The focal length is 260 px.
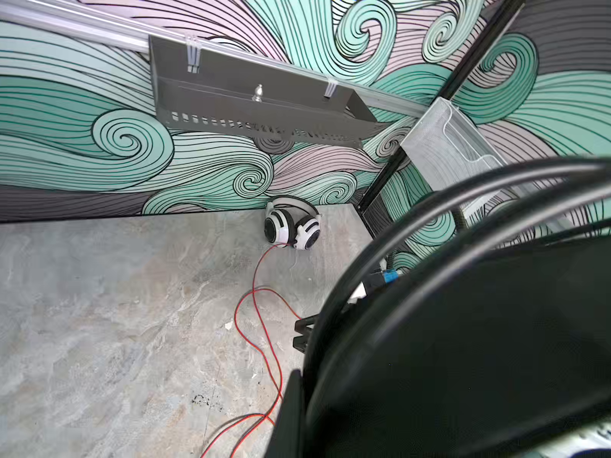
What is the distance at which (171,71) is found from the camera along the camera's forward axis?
1.410 ft

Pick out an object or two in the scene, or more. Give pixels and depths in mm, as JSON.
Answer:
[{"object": "white-and-black headphones", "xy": [291, 224], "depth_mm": 687}]

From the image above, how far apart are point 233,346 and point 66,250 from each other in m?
0.394

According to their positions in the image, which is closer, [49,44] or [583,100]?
[49,44]

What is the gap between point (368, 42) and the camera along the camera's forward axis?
56.2 centimetres

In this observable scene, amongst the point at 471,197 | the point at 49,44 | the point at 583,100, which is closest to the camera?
the point at 471,197

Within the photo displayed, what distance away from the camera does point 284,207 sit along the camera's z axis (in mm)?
842

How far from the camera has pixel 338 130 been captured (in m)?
0.503

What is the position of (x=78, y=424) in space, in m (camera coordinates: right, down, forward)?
(-0.356, 0.287, 0.397)

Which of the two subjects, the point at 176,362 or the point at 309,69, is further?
the point at 309,69

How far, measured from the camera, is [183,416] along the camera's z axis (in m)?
0.449

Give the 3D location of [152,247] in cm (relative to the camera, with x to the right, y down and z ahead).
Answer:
(-36.1, 4.1, 60.9)

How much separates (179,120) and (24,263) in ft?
1.411

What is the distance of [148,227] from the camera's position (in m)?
0.634

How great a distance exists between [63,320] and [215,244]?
314 mm

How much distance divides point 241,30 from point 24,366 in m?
0.636

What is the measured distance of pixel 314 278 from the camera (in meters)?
0.729

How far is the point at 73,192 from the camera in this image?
0.561 meters
